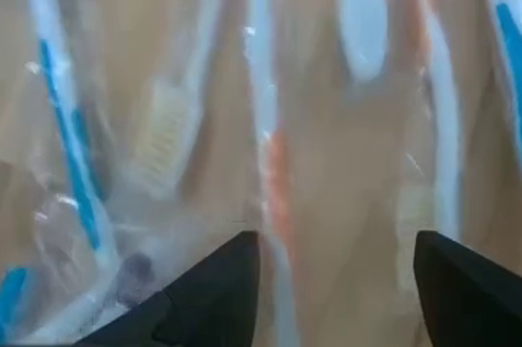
State the distance between the gripper fingertips and the orange-striped brush @ (270, 159).
(A) 3.8 cm (B) 5.7 cm
A
